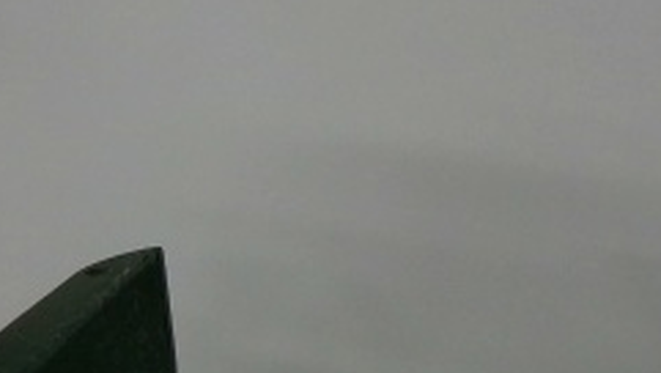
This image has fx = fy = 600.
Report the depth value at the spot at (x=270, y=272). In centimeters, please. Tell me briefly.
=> Depth: 13.5 centimetres.
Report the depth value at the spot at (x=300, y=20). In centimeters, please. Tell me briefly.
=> Depth: 20.1 centimetres.
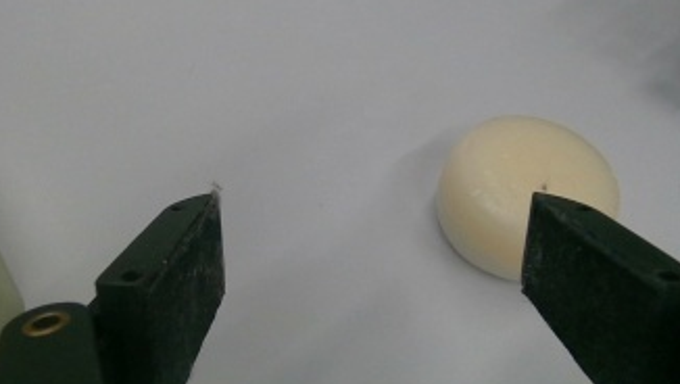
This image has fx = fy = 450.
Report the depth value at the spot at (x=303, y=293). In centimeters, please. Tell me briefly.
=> Depth: 17.7 centimetres.
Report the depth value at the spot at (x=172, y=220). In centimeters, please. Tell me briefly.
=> Depth: 8.7 centimetres.
